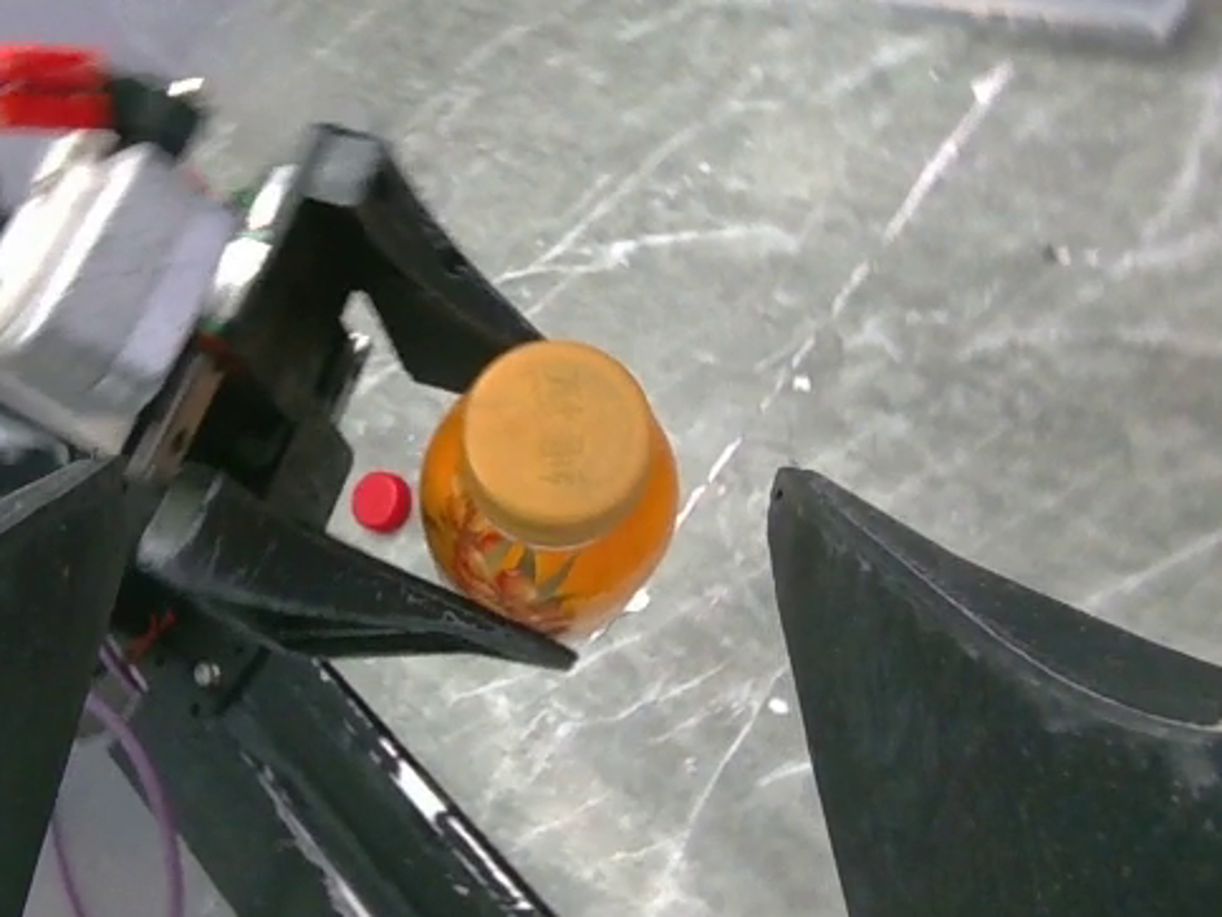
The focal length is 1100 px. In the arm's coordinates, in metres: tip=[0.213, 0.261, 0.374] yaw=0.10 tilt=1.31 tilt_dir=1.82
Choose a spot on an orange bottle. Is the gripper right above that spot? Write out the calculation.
Orange bottle: pixel (549, 473)
Spot straight below the gripper: (904, 705)
Gap right in the picture ≈ -0.015 m
Gap up in the picture ≈ 0.022 m
Picture right, in the arm's axes = (cos(yaw), sin(yaw)) = (cos(0.10), sin(0.10)) = (0.995, 0.100)
Picture up, in the arm's axes = (-sin(yaw), cos(yaw)) = (-0.100, 0.995)
Move = gap right × picture right + gap up × picture up = -0.015 × (0.995, 0.100) + 0.022 × (-0.100, 0.995) = (-0.017, 0.020) m
Goal = tip + move = (0.213, 0.261) + (-0.017, 0.020) = (0.196, 0.281) m
Distance to move = √((-0.017)² + 0.020²) = 0.026 m
Lined up (within 0.02 m)? 0.026 ≥ 0.02, so no
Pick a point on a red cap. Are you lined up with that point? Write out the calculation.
Red cap: pixel (379, 493)
Spot straight below the gripper: (904, 705)
Gap right in the picture ≈ -0.247 m
Gap up in the picture ≈ 0.116 m
Picture right, in the arm's axes = (cos(yaw), sin(yaw)) = (cos(0.10), sin(0.10)) = (0.995, 0.100)
Picture up, in the arm's axes = (-sin(yaw), cos(yaw)) = (-0.100, 0.995)
Move = gap right × picture right + gap up × picture up = -0.247 × (0.995, 0.100) + 0.116 × (-0.100, 0.995) = (-0.257, 0.091) m
Goal = tip + move = (0.213, 0.261) + (-0.257, 0.091) = (-0.044, 0.352) m
Distance to move = √((-0.257)² + 0.091²) = 0.273 m
Lined up (within 0.02 m)? 0.273 ≥ 0.02, so no
